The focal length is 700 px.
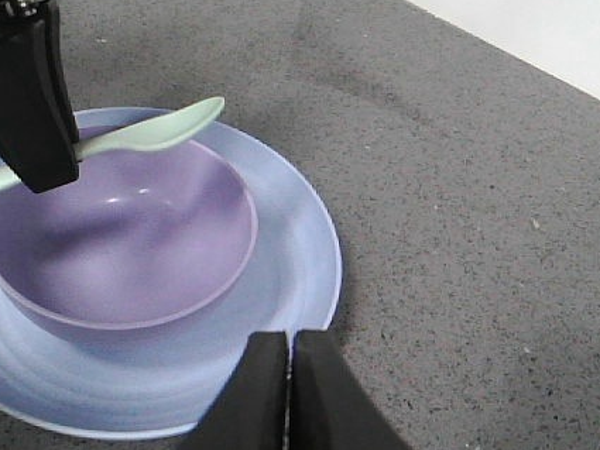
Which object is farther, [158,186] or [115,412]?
[158,186]

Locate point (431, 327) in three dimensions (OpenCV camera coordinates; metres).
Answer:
(0.075, 0.059, 0.402)

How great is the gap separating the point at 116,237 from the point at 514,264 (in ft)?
0.81

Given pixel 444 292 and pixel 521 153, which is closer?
pixel 444 292

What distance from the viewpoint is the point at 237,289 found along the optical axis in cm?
38.9

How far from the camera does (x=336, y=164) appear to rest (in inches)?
19.00

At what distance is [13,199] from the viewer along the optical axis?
1.134ft

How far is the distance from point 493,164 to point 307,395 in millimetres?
449

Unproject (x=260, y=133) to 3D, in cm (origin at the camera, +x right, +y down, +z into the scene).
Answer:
(-2.8, -6.5, 49.1)

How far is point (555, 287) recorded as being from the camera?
443mm

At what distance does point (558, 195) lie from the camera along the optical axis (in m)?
0.51

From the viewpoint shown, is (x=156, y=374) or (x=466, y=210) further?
(x=466, y=210)

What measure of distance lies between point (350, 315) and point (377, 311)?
0.65 inches

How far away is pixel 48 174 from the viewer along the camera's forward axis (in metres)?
0.29

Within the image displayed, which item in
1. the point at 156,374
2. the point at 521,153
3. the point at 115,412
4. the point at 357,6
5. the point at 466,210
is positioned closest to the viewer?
the point at 115,412

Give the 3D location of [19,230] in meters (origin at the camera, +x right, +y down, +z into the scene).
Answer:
(-0.140, 0.003, 0.350)

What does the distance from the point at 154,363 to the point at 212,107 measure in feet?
0.43

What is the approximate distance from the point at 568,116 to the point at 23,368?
1.497 ft

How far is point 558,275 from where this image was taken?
1.478 ft

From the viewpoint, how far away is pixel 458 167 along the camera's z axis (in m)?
0.51

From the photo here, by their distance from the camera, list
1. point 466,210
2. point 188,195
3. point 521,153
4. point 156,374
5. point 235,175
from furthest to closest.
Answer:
point 521,153, point 466,210, point 188,195, point 235,175, point 156,374

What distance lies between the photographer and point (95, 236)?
1.291ft

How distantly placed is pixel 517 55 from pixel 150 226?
38.7 centimetres
